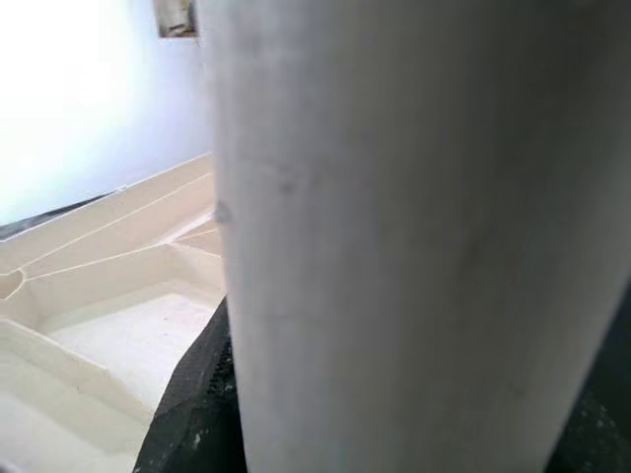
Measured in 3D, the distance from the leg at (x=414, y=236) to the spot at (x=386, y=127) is 14 mm.
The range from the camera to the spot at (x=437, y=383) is 58 mm.
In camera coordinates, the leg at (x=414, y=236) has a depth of 49 mm.
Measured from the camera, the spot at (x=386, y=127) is 44 mm away.
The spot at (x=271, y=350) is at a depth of 60 mm.
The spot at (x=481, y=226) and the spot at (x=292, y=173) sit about 24 mm from each other.
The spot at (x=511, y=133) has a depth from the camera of 45 mm.
